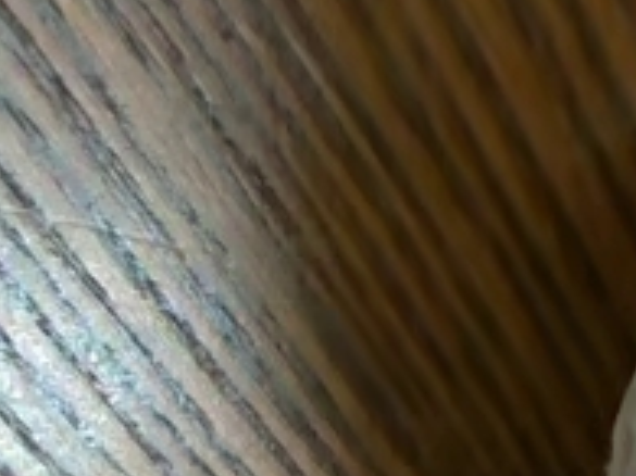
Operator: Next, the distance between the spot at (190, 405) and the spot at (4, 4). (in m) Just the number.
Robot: 0.030
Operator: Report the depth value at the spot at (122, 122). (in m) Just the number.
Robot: 0.077
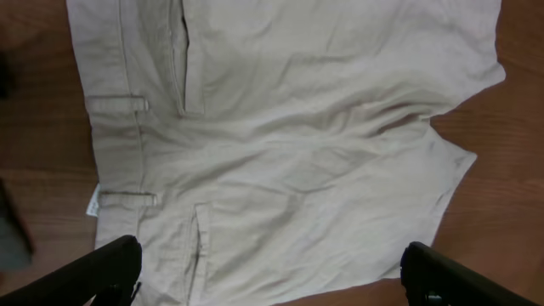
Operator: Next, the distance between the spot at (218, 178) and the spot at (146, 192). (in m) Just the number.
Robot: 0.078
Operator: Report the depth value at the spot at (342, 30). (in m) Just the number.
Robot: 0.326
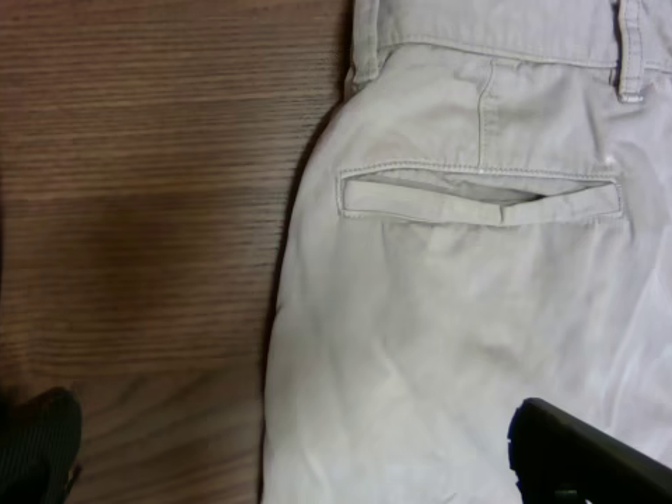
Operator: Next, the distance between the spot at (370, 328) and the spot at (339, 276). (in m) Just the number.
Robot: 0.031
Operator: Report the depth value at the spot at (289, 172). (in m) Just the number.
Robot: 0.226
